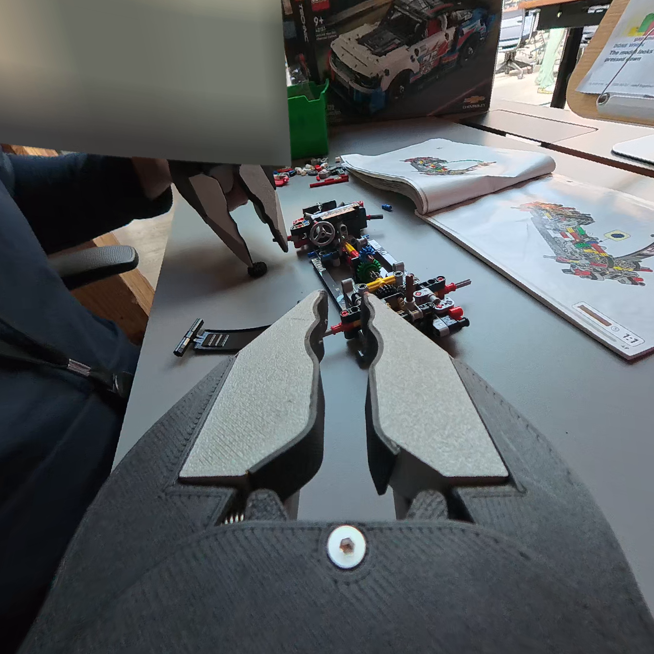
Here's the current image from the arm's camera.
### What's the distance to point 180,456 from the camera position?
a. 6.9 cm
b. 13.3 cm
a.

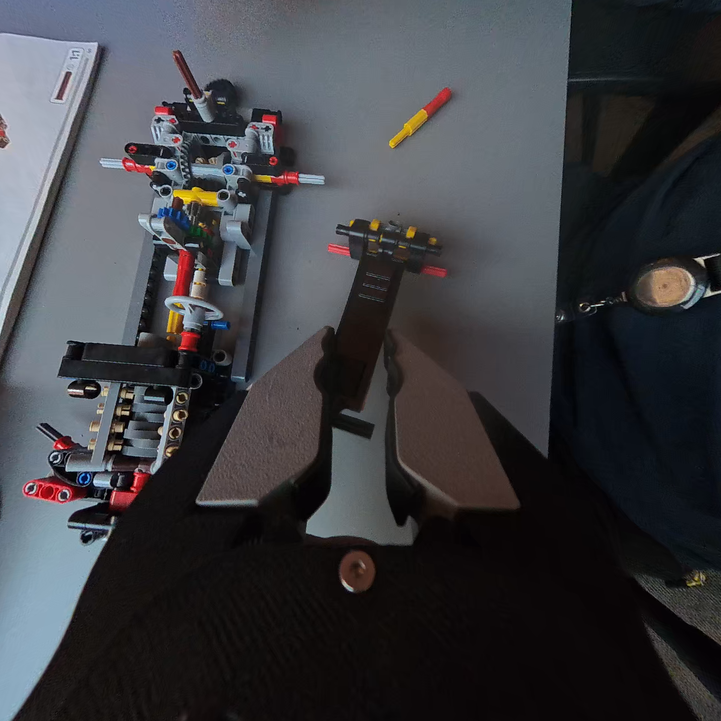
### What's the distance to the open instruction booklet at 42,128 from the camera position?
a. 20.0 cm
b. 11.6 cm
a.

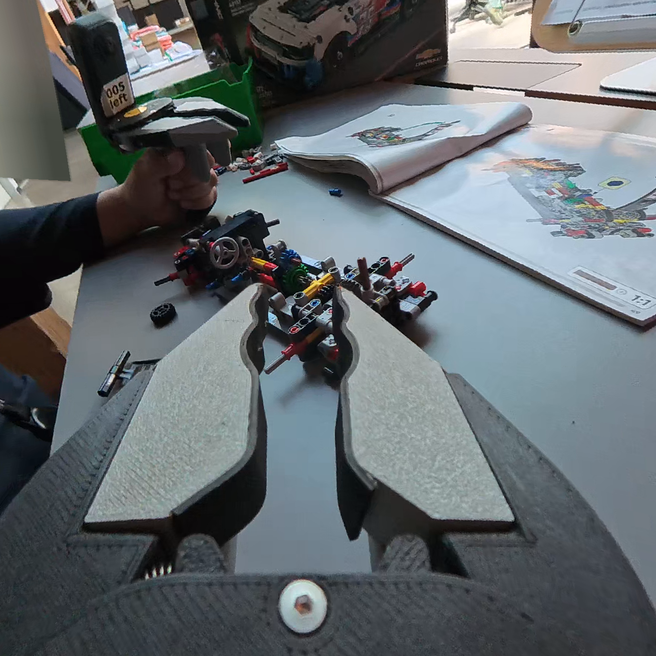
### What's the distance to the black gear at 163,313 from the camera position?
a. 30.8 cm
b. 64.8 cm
a.

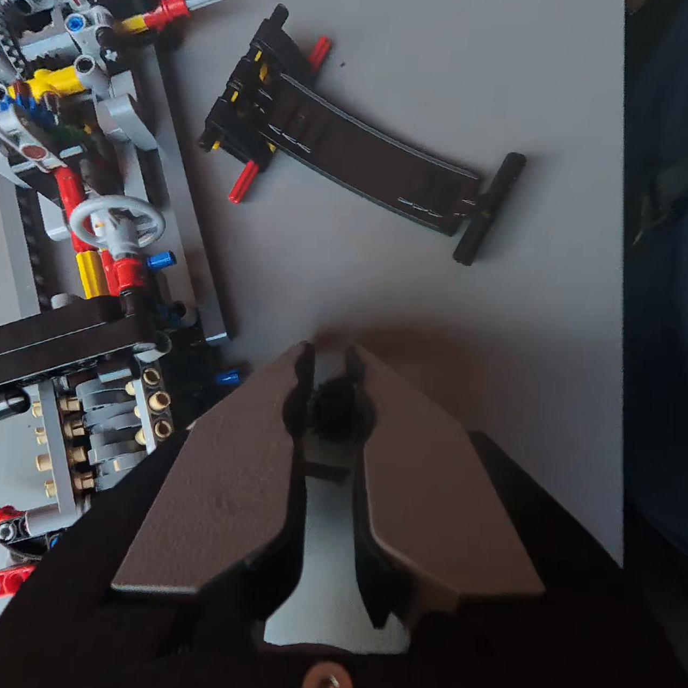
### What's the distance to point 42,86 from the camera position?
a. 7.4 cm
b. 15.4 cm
b.

